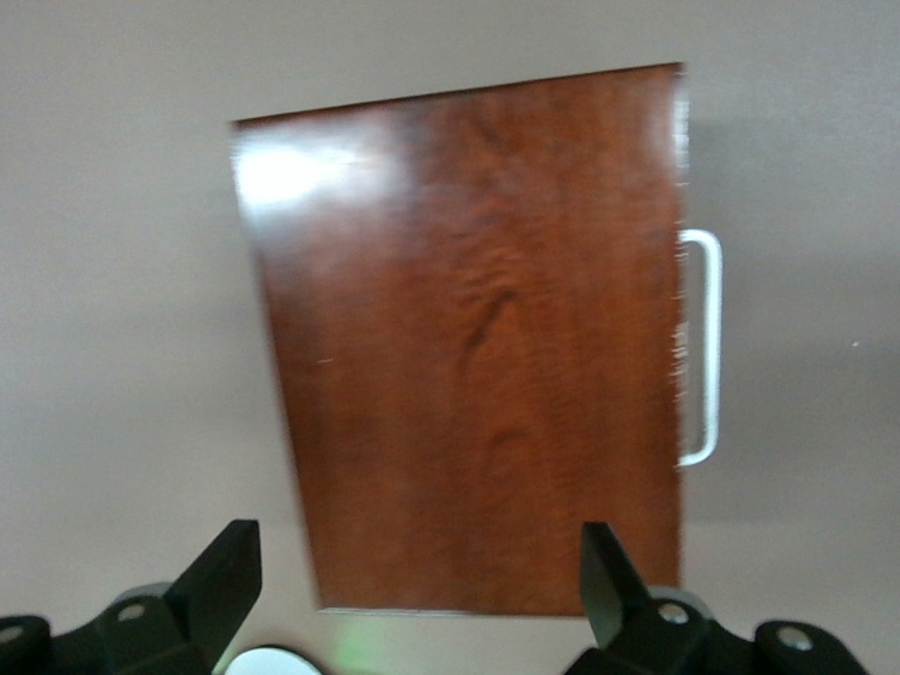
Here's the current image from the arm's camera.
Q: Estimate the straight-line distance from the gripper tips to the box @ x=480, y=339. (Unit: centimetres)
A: The fingertips are 18.4 cm from the box @ x=480, y=339.
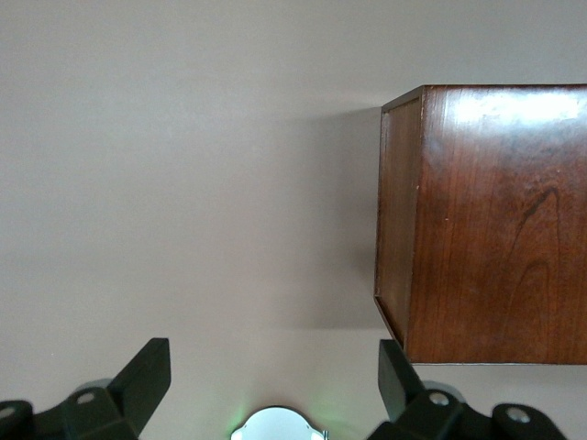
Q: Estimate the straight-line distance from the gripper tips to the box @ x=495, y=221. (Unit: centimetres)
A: The fingertips are 36.2 cm from the box @ x=495, y=221.
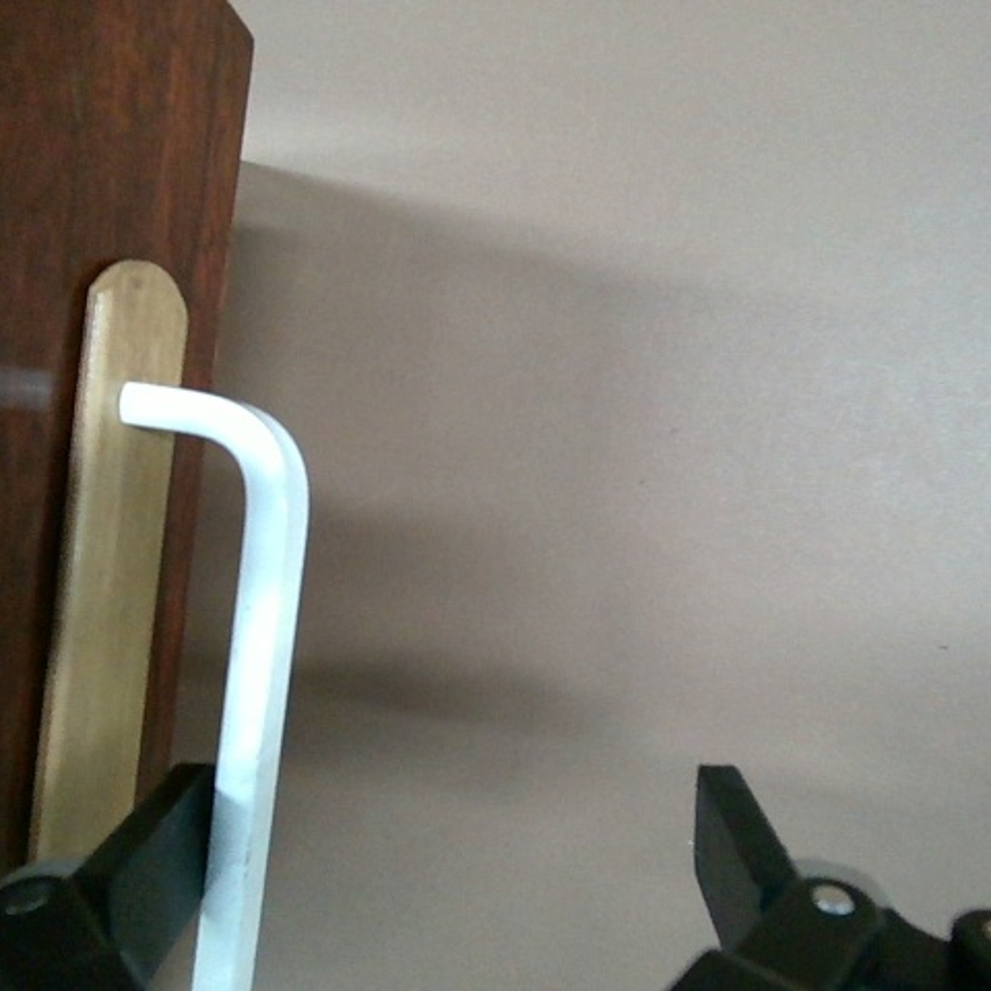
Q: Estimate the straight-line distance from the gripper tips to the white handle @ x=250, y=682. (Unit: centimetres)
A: The fingertips are 5.3 cm from the white handle @ x=250, y=682.
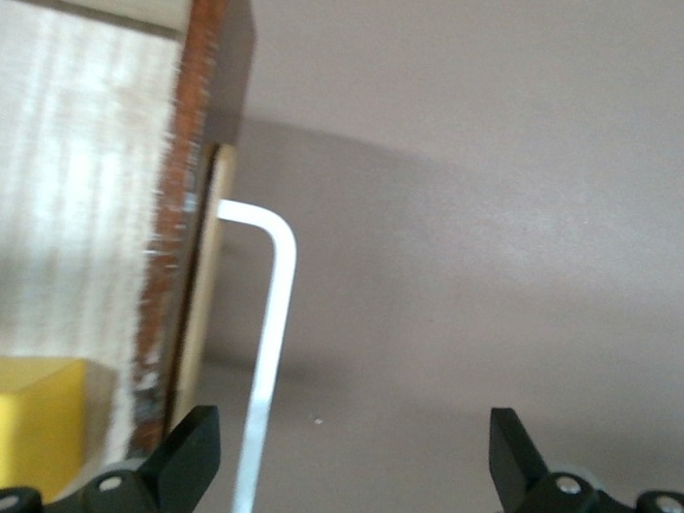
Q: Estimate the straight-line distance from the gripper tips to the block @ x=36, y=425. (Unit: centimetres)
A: The fingertips are 11.5 cm from the block @ x=36, y=425.
